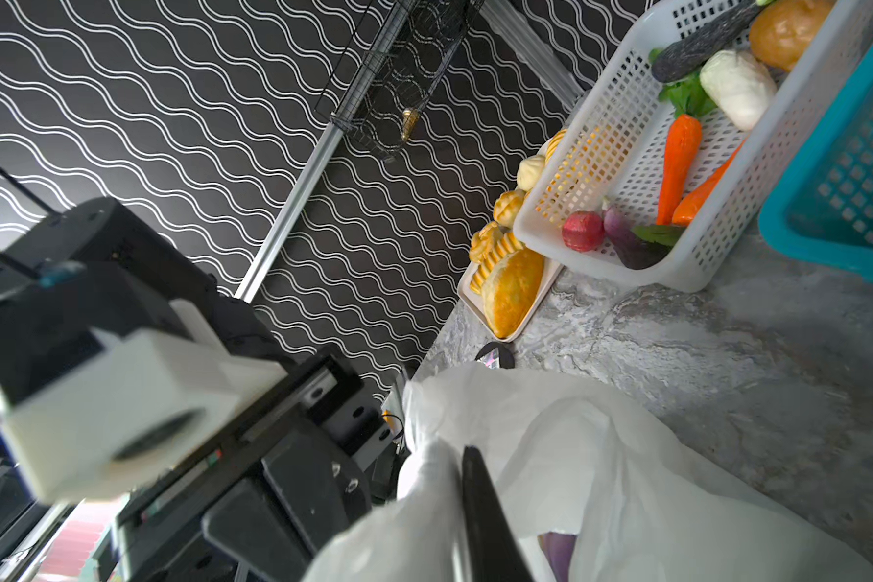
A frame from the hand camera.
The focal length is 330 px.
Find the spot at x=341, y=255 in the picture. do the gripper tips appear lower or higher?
Lower.
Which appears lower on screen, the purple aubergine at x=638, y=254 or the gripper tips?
The gripper tips.
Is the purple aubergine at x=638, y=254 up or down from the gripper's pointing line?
Down.
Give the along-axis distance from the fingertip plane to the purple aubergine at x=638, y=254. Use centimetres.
26.6 centimetres.
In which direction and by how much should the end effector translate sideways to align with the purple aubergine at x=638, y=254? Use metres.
Right by 0.205 metres.
